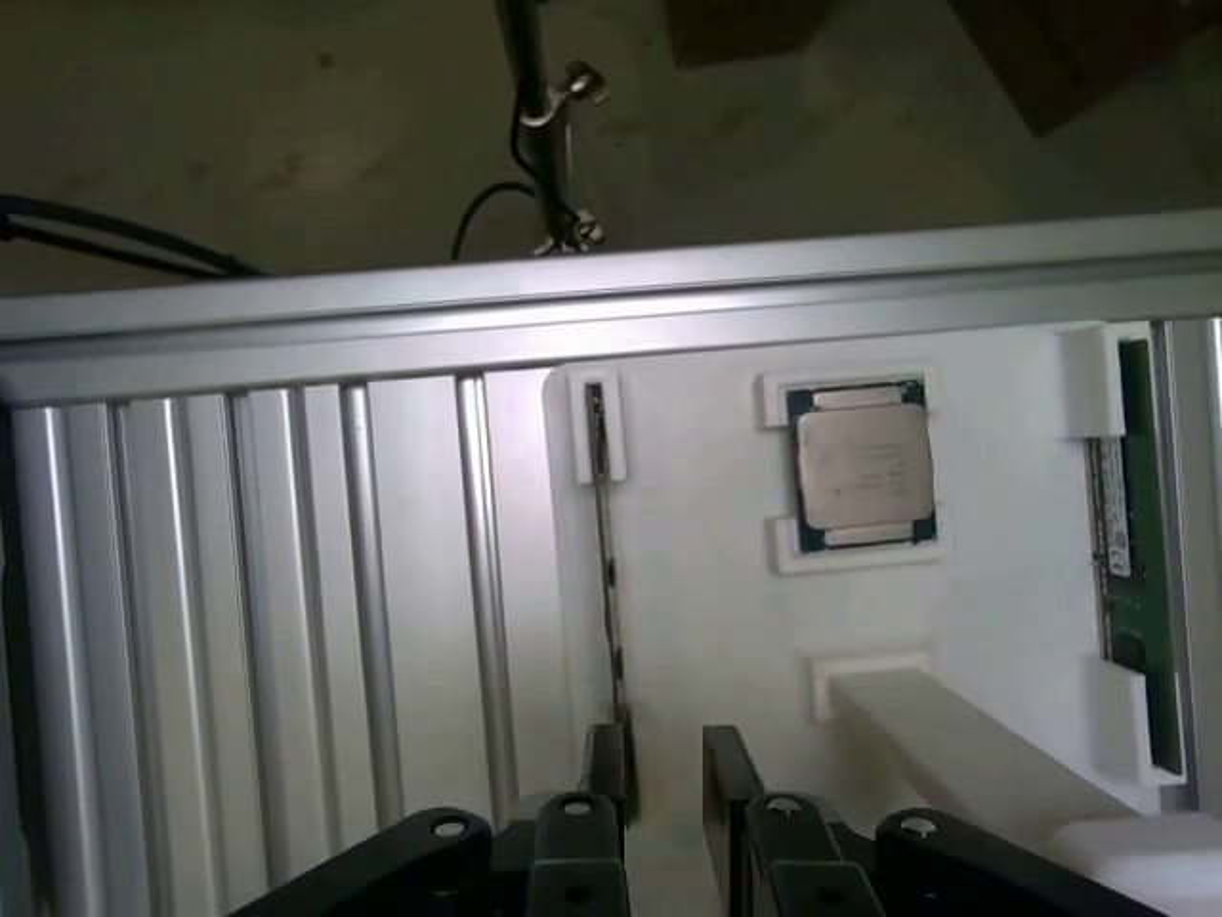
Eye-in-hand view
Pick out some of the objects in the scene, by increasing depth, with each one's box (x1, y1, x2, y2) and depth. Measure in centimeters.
- white plastic fixture: [569, 369, 626, 485]; 22.6 cm
- thin upright circuit board: [1086, 340, 1184, 774]; 23.5 cm
- white plastic fixture: [544, 325, 1161, 913]; 25.1 cm
- metal stand pole: [496, 0, 569, 245]; 39.2 cm

